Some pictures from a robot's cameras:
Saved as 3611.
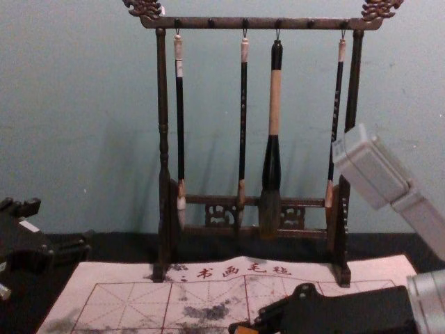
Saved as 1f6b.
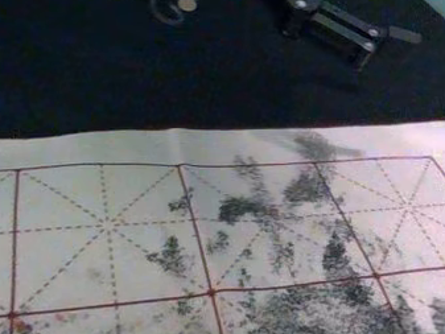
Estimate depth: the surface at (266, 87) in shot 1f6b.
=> About 42.9 cm.
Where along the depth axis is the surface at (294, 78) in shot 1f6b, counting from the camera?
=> About 44.7 cm.
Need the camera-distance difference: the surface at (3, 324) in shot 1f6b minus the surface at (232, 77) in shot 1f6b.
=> About -19.4 cm.
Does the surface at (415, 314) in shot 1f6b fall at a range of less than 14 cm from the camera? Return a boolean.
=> False
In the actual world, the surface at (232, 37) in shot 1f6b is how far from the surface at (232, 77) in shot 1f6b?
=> About 6.7 cm.
